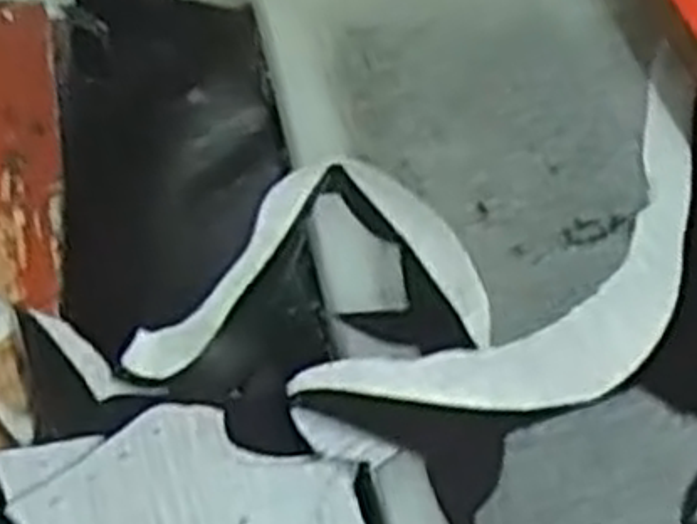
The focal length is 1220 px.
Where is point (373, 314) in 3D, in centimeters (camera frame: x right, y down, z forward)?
(1.3, 2.7, 61.1)

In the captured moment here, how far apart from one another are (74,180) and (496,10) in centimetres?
28.6

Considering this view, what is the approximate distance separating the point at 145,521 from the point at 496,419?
0.549 ft

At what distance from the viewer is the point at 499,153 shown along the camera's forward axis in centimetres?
68.9

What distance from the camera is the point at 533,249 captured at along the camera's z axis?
643mm

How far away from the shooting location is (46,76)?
724mm

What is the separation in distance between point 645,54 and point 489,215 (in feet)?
0.581

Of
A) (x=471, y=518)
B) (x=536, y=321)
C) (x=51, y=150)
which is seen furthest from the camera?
(x=51, y=150)

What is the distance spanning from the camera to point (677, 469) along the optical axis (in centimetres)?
55.8

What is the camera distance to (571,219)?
658mm

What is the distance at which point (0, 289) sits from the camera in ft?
2.008

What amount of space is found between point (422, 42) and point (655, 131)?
0.152 metres

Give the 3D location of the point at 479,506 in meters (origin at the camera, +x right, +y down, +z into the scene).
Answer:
(0.058, 0.108, 0.534)

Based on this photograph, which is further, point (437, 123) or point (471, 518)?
point (437, 123)

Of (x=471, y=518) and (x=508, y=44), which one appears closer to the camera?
(x=471, y=518)

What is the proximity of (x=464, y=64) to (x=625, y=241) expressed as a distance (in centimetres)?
15.6

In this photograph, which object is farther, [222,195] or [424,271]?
[222,195]

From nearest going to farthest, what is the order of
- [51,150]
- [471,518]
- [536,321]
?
1. [471,518]
2. [536,321]
3. [51,150]

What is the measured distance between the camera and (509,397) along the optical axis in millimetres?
577

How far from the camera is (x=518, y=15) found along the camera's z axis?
776mm

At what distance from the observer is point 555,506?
541mm

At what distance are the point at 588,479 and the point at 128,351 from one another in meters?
0.222

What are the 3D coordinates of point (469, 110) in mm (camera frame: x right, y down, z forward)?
(70, -88, 709)
